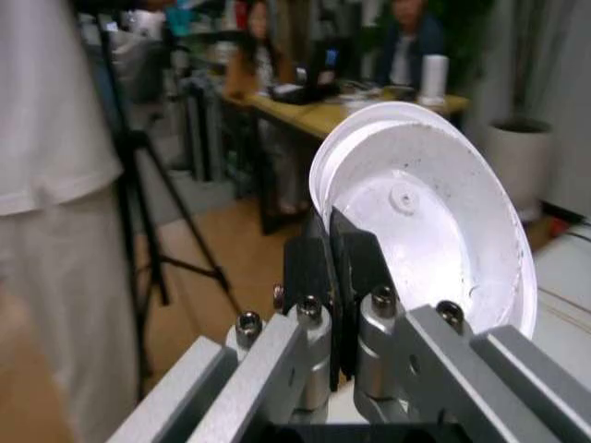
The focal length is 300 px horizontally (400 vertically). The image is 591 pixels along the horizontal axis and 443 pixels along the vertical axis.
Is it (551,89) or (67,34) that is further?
(551,89)

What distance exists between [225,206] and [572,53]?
2.500 m

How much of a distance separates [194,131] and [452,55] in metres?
2.166

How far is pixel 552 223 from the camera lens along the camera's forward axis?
6.452ft

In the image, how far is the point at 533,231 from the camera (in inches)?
78.17

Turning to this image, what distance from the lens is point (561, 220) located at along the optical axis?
2.013 metres

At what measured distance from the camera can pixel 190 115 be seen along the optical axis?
2.638 meters

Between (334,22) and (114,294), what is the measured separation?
2935mm

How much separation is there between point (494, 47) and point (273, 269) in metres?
2.094

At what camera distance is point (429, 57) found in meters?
1.356

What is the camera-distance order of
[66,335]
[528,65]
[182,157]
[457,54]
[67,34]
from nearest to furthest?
[67,34], [66,335], [528,65], [457,54], [182,157]

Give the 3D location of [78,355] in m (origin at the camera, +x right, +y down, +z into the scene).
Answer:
(-0.487, 0.225, 0.666)

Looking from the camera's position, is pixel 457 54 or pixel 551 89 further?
pixel 457 54

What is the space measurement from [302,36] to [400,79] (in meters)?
1.596

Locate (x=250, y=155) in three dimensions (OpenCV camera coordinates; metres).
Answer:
(-0.302, -0.350, 2.088)

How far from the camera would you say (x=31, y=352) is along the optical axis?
4.803ft

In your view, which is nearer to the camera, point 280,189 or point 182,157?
point 280,189

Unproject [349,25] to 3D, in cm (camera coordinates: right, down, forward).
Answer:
(52.8, -141.1, 285.0)

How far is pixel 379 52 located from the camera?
2134 mm

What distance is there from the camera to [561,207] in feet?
6.668

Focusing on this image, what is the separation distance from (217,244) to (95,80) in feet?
4.959

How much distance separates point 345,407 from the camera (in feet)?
1.060

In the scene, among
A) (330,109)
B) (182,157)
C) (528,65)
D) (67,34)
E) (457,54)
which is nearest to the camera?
(67,34)
